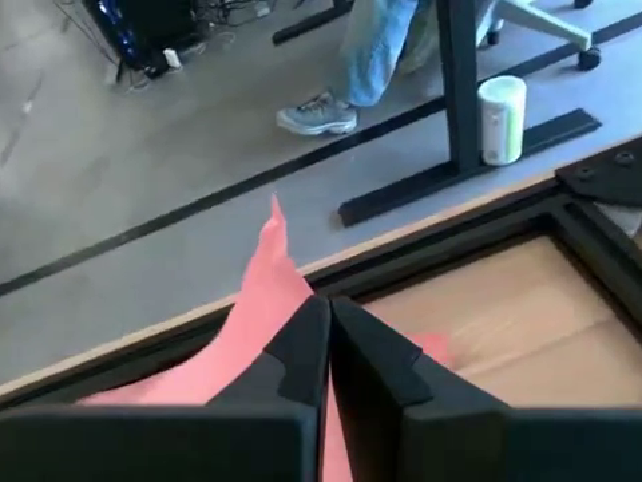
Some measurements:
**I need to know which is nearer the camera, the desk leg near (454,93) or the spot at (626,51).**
That would be the desk leg near (454,93).

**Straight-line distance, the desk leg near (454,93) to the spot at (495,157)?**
I'd say 25.0 cm.

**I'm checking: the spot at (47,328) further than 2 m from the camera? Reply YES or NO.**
NO.

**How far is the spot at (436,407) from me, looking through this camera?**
5.6 cm, roughly.

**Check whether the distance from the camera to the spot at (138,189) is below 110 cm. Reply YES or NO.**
NO.

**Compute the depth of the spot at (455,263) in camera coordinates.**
I'd say 24.2 cm.

